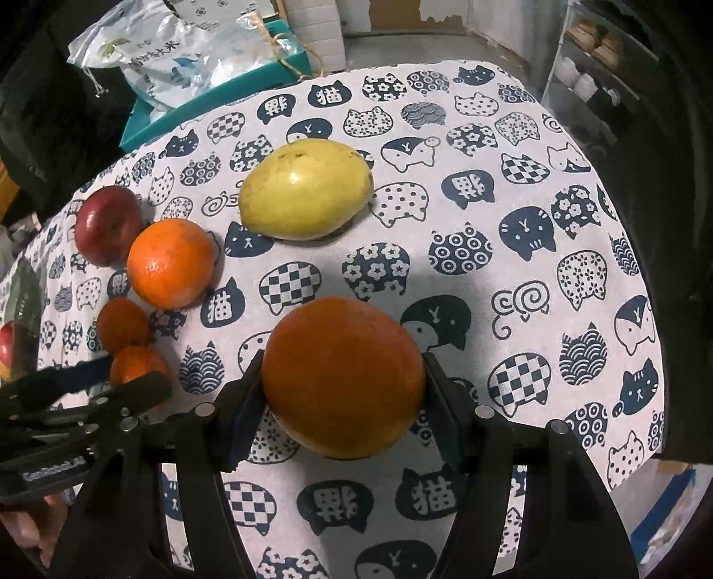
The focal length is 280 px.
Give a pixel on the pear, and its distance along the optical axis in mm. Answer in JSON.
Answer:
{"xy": [305, 188], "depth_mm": 131}

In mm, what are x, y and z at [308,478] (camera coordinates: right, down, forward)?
(-19, 100, 119)

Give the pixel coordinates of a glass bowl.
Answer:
[24,307]

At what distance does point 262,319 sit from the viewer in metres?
0.164

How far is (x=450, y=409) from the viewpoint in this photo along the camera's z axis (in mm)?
73

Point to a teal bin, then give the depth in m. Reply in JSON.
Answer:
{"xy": [214, 103], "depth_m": 0.316}

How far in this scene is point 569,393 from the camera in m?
0.112

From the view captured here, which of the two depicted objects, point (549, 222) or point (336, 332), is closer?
point (336, 332)

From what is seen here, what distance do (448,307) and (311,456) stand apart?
0.112 meters

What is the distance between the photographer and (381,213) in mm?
177

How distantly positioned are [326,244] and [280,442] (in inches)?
4.86

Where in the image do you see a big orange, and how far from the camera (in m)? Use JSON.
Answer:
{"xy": [343, 377], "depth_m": 0.081}

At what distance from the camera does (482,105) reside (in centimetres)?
18.2

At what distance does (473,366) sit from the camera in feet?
0.438

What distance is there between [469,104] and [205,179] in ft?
0.805

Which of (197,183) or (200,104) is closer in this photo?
(197,183)

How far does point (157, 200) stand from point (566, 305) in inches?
13.30

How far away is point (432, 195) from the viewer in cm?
17.3

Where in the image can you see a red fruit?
(5, 350)

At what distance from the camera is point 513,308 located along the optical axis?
0.449 feet

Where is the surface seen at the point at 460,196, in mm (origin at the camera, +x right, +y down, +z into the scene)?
(78, -62, 168)

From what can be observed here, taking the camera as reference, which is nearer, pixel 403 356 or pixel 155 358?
pixel 403 356
